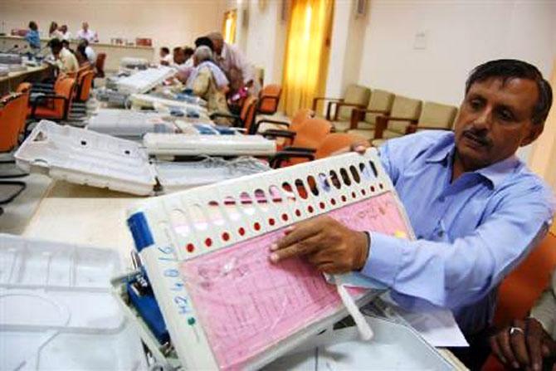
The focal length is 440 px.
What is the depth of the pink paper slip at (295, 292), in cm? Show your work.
Edges: (192, 300), (407, 226)
Physical size ~ 32.3 cm
Apparent size = sqrt((407 - 192)**2 + (300 - 226)**2) = 227 px
Depth = focal length * physical size / apparent size = 440 * 32.3 / 227 = 62.6 cm
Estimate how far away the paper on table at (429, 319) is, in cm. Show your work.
Edges: (387, 291), (454, 347)
Physical size ~ 16.5 cm
Apparent size = sqrt((454 - 387)**2 + (347 - 291)**2) = 87 px
Depth = focal length * physical size / apparent size = 440 * 16.5 / 87 = 83.4 cm
